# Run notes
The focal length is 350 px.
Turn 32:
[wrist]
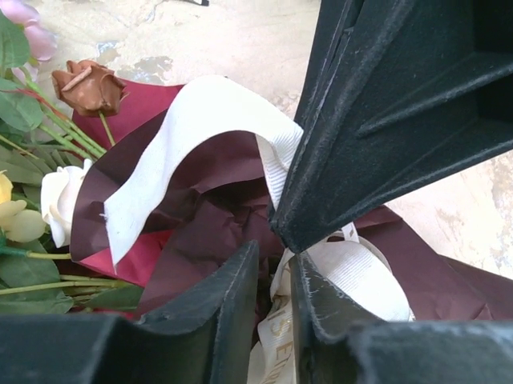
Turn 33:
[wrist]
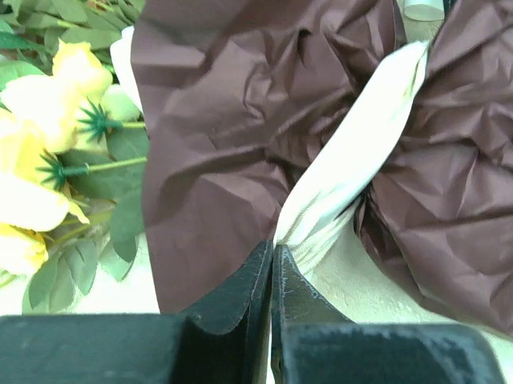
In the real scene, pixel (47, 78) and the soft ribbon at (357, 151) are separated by 6 in, point to point.
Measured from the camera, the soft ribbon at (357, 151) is 5 in away.
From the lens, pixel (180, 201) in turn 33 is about 6 in away.
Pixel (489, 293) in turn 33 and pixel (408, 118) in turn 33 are 3 in apart.
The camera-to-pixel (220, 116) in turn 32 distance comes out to 4 in.
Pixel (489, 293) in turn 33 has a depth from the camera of 5 in.
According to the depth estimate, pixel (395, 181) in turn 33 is 6 in from the camera.
